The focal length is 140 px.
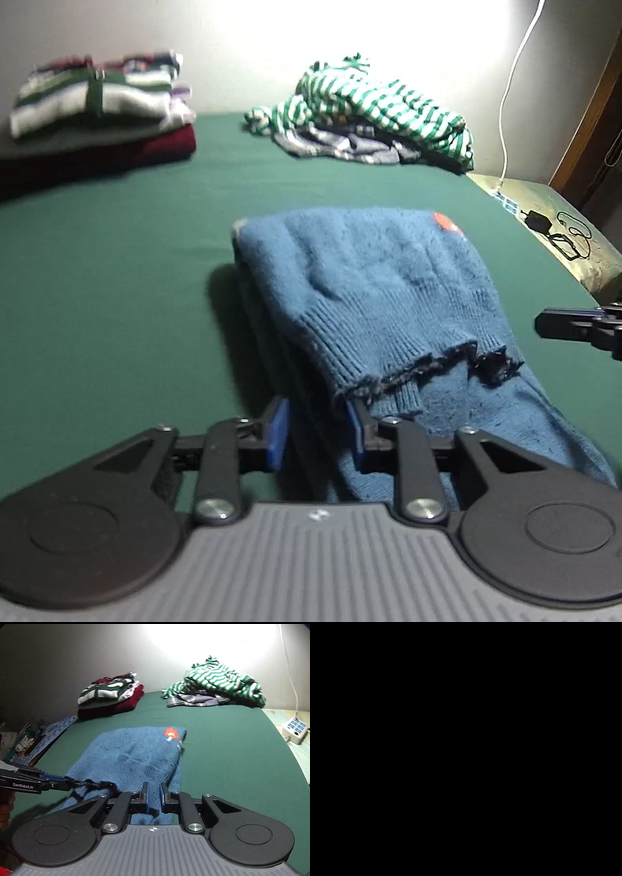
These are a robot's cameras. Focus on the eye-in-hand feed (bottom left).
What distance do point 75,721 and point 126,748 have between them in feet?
1.723

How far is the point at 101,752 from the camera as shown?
26.9cm

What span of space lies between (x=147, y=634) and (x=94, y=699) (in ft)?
1.242

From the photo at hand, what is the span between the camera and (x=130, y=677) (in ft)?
1.833

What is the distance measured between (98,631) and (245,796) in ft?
2.741

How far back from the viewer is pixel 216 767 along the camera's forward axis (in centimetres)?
24.3

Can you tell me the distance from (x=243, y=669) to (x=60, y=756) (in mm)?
832

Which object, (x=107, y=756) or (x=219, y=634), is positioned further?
(x=219, y=634)

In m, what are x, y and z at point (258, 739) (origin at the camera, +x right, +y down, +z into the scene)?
(0.238, -0.023, 0.264)

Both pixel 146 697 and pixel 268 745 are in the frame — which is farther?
pixel 146 697

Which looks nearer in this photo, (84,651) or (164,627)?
(164,627)

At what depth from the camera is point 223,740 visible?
29.2 cm

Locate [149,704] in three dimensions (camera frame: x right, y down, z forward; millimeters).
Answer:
(-18, -178, 549)

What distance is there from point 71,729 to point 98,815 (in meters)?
0.608

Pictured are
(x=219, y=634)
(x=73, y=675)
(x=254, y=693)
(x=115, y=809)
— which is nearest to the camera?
(x=115, y=809)

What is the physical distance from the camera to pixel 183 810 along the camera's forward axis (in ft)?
0.239

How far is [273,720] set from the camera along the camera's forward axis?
1.592 ft

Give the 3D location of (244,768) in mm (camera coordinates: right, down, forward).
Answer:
(163, 34, 222)

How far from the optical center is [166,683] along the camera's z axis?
63.8 cm

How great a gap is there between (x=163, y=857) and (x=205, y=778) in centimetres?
21.3

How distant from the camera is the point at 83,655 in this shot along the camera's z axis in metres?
0.582

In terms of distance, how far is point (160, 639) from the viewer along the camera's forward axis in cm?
50.2

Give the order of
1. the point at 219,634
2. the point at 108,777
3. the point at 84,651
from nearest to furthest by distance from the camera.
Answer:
the point at 108,777
the point at 219,634
the point at 84,651
